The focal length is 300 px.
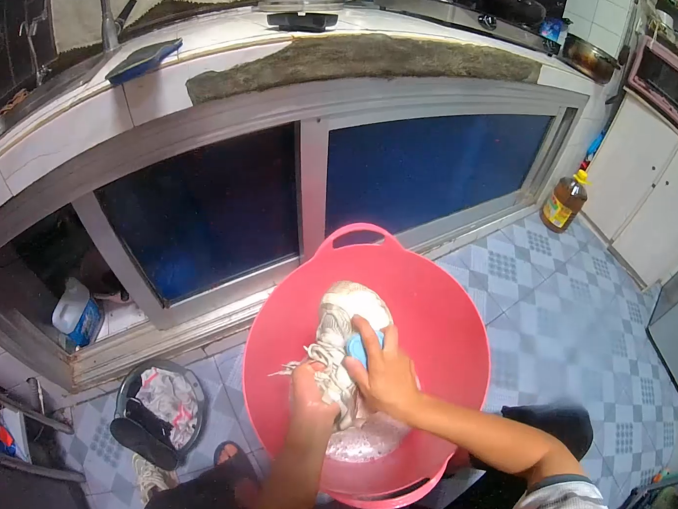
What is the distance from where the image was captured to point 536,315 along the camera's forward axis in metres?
0.933

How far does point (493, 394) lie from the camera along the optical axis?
0.744 m

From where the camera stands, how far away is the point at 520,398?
2.428ft

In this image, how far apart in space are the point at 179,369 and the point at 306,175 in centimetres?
59.7

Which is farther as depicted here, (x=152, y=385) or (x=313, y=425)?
(x=152, y=385)

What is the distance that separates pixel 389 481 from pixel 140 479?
24.16 inches

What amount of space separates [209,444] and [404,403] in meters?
0.593

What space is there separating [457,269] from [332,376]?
2.552 feet

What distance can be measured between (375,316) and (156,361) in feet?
2.096

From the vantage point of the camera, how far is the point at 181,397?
2.062 ft

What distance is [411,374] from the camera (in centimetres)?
38.7

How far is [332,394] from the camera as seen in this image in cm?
37.8

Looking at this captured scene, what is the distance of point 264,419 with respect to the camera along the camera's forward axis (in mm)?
397

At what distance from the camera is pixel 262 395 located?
42.0 cm

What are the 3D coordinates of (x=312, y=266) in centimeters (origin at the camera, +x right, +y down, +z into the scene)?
(-4.9, 2.2, 55.9)

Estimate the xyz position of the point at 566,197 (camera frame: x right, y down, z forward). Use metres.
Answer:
(1.066, -0.284, 1.118)

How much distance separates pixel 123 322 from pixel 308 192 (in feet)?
2.409

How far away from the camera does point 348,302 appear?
1.374ft

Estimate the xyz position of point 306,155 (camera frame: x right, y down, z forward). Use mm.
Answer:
(-59, -176, 517)
